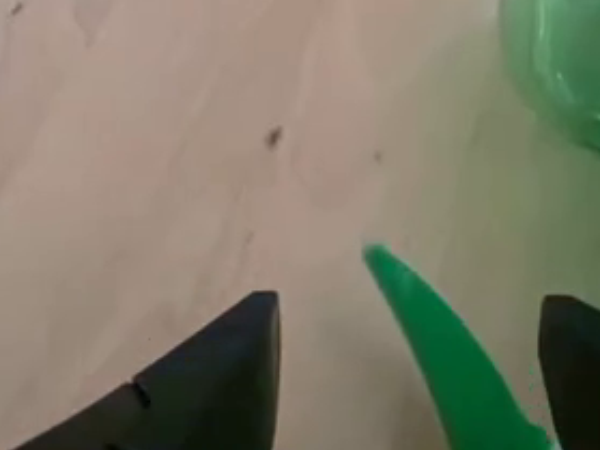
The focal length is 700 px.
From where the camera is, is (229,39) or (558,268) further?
(229,39)

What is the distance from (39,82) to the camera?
168mm

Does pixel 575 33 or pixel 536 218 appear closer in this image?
pixel 575 33

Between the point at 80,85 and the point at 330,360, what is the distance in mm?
87

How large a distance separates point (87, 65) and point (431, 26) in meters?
0.09

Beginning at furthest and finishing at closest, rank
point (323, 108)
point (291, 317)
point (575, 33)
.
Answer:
point (323, 108) → point (291, 317) → point (575, 33)

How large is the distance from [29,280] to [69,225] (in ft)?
0.05

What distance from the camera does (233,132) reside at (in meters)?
0.17

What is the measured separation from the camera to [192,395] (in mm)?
73

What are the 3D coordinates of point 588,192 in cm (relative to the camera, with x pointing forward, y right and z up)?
(16.5, 7.0, 0.8)

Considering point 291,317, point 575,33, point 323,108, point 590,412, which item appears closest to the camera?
point 590,412

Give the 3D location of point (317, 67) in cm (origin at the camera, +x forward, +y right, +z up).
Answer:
(17.5, 0.5, 3.9)

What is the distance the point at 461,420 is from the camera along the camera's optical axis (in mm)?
119

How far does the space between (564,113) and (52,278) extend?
109 mm

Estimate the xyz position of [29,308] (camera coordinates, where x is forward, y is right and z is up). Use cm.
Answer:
(14.6, -5.4, -1.7)

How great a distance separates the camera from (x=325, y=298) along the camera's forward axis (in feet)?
0.49

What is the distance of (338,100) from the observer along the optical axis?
0.562 ft

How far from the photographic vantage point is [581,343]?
0.09 meters

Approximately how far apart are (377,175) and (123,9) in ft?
0.25

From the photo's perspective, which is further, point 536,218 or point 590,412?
point 536,218

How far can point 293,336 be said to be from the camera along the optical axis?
0.15 m

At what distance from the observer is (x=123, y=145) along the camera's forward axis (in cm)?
16.3

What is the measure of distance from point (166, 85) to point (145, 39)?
14 millimetres
